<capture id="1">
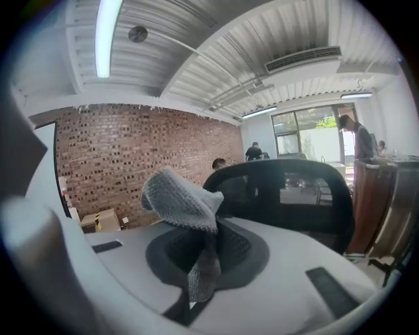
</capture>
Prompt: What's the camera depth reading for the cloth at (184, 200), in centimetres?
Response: 8

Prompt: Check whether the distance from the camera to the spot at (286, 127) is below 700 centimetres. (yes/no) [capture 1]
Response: Yes

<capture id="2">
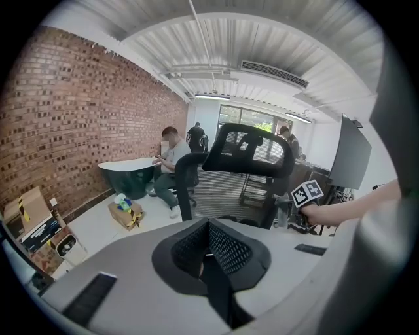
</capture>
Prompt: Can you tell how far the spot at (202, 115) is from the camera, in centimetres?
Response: 357

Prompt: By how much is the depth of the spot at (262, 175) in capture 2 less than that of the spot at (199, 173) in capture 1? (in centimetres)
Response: 208

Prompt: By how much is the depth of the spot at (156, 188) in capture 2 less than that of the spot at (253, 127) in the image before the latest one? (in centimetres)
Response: 228

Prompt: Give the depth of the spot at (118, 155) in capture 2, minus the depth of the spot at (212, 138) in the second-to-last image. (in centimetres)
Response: -140

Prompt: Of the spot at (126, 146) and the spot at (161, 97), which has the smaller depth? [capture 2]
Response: spot at (126, 146)

